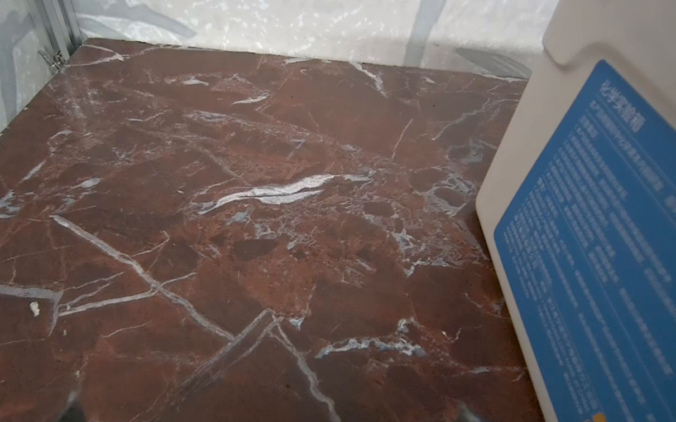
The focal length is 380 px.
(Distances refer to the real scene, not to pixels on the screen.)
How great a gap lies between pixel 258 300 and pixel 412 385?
8.5cm

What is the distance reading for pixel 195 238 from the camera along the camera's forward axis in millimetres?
218

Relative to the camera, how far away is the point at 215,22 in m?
0.40

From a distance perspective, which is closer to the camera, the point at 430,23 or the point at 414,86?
the point at 414,86

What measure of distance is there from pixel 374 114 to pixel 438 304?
17.3 centimetres

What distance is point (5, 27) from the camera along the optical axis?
12.17 inches

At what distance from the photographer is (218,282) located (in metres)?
0.20

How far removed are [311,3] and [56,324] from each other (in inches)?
14.14

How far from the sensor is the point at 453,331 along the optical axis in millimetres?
213

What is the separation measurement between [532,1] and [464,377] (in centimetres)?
36.5

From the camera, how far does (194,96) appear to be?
1.032ft

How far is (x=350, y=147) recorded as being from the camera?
0.30 meters

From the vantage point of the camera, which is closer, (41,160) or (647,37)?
(647,37)

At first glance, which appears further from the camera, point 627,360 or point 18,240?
point 18,240

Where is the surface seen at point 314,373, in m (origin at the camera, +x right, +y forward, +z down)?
(-0.013, 0.182, 0.074)

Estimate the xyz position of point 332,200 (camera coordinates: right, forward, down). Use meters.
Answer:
(-0.006, 0.261, -0.006)

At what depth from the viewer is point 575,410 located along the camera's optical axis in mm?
166

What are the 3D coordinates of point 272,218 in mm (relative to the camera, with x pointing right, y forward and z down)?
(-44, 240, 5)

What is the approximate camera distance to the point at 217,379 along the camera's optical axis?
0.555 feet

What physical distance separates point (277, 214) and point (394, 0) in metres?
0.27

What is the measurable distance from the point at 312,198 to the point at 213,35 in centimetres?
26.0

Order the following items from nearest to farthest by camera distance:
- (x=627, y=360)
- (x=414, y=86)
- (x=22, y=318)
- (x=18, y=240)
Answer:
1. (x=627, y=360)
2. (x=22, y=318)
3. (x=18, y=240)
4. (x=414, y=86)

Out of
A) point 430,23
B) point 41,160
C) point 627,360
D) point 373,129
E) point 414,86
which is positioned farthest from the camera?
point 430,23
